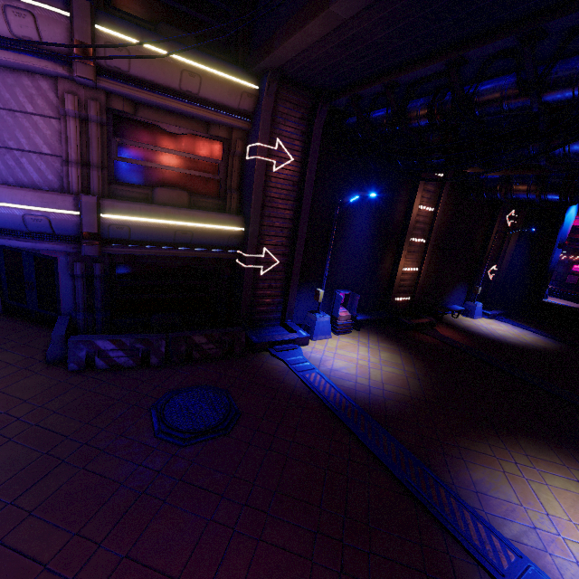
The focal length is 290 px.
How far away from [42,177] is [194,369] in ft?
23.7

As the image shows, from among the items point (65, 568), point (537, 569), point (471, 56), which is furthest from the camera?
point (471, 56)

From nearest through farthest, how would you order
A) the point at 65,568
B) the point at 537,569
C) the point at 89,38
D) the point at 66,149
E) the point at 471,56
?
1. the point at 65,568
2. the point at 537,569
3. the point at 471,56
4. the point at 89,38
5. the point at 66,149

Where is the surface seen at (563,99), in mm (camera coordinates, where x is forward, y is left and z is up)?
(6125, -5790, 4010)

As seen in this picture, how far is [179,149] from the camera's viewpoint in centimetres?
1013

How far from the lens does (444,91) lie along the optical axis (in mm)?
8016

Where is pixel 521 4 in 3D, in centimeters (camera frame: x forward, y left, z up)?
(521, -418, 514)

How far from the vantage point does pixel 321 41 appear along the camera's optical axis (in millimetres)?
7234

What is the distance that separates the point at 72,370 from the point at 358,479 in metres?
7.98

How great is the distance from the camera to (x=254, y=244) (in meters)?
10.9

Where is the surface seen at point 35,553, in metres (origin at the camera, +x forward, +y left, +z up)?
(4.12, 3.61, -3.75)

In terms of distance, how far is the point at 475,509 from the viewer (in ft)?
18.9

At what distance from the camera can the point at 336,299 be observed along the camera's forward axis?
511 inches

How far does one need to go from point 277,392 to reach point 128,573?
4942 millimetres

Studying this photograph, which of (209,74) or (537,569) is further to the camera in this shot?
(209,74)

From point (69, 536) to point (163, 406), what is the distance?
113 inches

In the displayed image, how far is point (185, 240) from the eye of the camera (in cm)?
1009

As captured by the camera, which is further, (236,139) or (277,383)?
(236,139)

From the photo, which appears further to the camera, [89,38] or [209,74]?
[209,74]

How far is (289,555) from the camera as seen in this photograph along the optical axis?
14.9ft

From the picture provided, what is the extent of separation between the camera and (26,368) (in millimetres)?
7926

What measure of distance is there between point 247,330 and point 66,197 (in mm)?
6992

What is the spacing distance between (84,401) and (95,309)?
389cm
